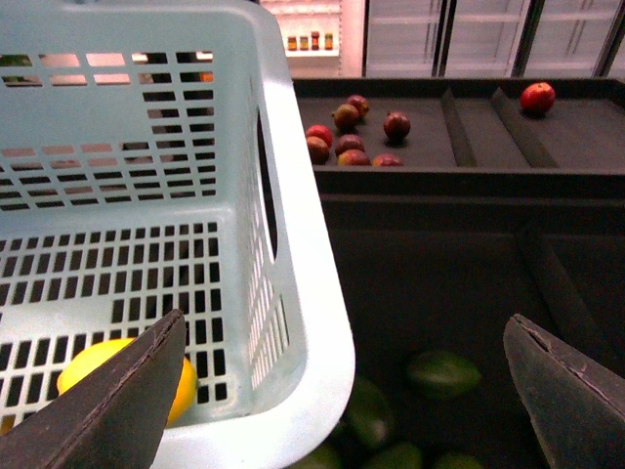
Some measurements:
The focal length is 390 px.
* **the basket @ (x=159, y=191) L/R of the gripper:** left
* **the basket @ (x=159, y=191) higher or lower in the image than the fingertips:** higher
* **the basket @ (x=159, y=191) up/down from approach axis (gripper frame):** down: 7.5 centimetres
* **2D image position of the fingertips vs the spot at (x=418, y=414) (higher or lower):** higher
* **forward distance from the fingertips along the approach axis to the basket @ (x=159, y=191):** 26.4 centimetres
